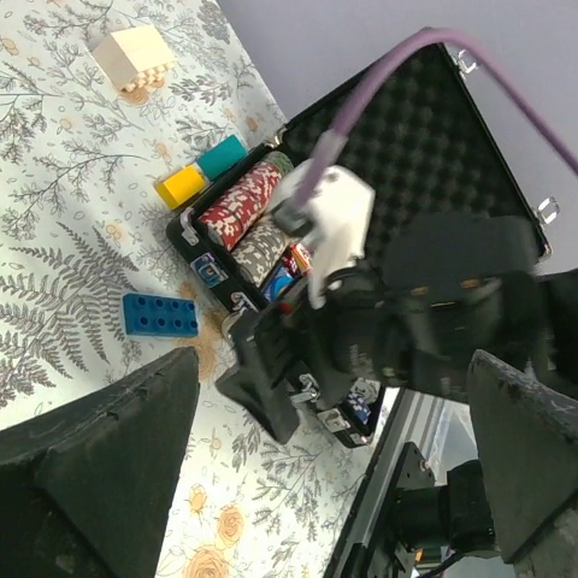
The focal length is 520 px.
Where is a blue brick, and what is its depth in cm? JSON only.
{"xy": [158, 316], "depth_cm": 41.7}
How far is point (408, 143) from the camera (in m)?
0.589
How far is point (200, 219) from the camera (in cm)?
45.0
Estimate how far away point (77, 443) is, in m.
0.082
